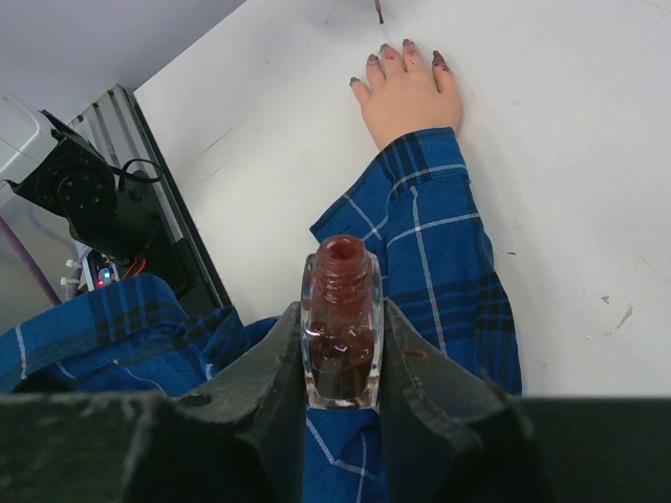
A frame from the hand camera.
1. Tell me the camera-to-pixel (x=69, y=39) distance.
609 mm.
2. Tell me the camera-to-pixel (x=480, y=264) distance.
297 mm.
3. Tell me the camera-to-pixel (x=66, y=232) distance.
542 mm.
